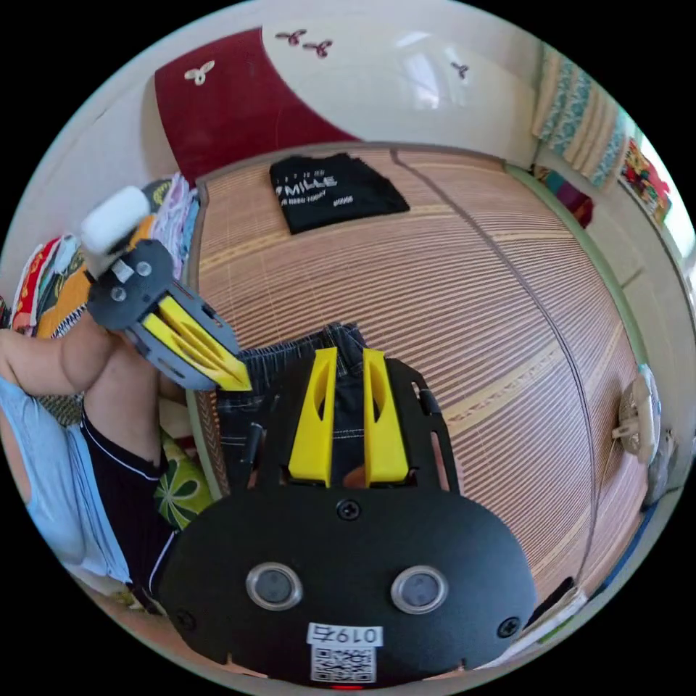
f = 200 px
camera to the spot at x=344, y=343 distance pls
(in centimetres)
37.5 cm
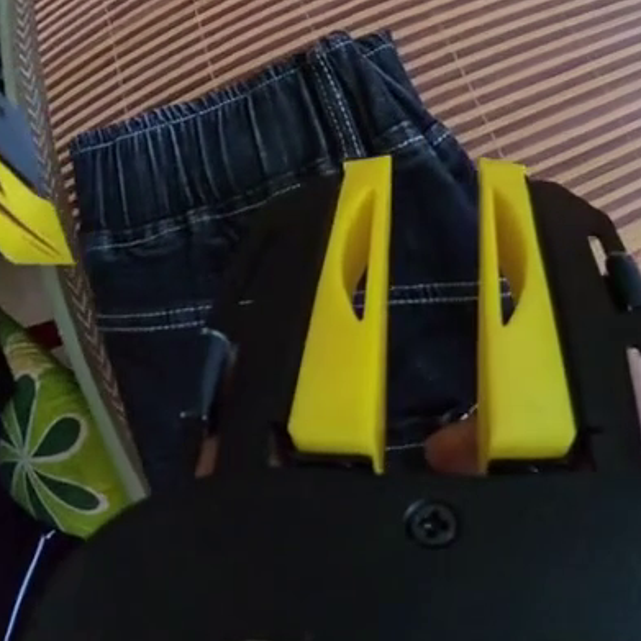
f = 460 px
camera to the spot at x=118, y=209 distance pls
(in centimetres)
38.2 cm
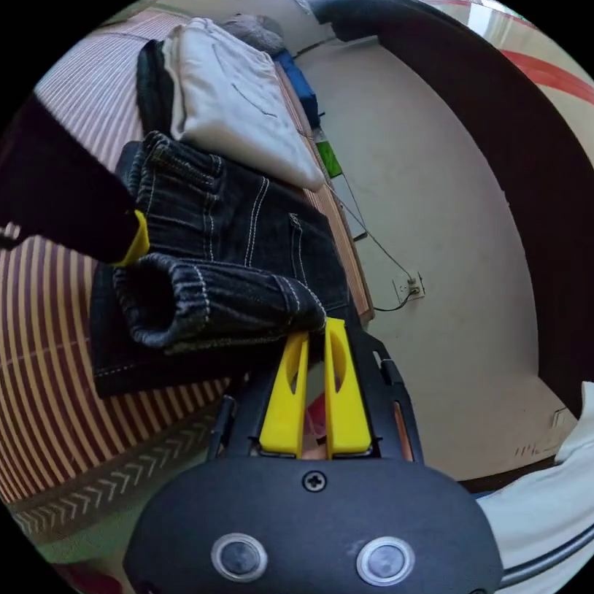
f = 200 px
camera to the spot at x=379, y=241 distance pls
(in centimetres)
93.1 cm
